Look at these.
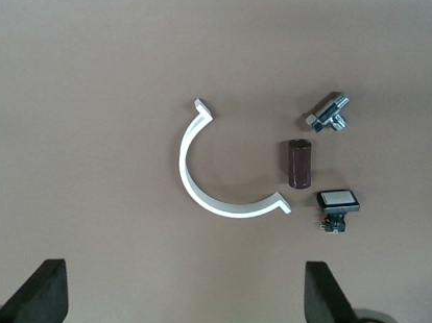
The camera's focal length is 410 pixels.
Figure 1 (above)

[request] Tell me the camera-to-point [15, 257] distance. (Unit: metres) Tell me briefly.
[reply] About 0.601 m.
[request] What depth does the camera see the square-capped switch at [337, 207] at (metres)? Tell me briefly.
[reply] The depth is 0.554 m.
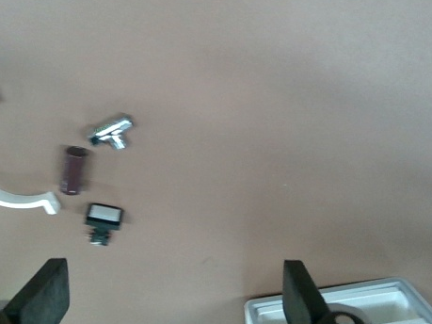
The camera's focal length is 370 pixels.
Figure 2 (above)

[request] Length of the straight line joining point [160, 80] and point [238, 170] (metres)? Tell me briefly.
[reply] It comes to 0.172 m.
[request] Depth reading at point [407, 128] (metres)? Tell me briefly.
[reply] About 0.543 m from the camera.
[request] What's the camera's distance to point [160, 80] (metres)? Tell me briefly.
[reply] Point [160, 80] sits about 0.464 m away.
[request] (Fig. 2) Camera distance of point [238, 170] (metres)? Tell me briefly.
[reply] 0.535 m, roughly.
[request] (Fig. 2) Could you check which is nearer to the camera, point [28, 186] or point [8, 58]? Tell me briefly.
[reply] point [8, 58]
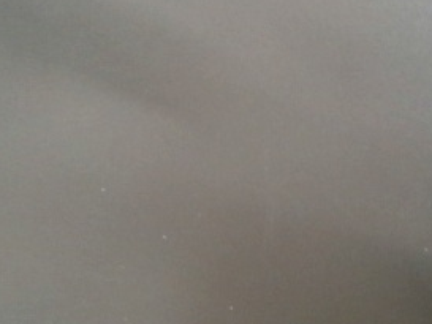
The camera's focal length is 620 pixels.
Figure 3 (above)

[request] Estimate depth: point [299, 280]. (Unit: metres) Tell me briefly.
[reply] Around 0.352 m.
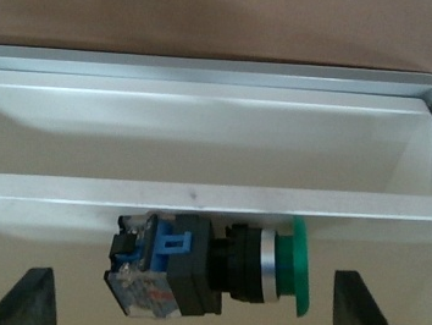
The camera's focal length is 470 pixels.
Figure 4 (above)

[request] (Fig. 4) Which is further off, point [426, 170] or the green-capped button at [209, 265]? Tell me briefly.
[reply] Point [426, 170] is further.
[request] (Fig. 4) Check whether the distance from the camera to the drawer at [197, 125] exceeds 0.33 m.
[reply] no
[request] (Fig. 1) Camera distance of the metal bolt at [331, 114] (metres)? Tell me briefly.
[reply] 0.510 m, roughly.
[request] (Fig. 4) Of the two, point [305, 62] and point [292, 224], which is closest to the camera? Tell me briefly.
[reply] Point [292, 224], it seems.
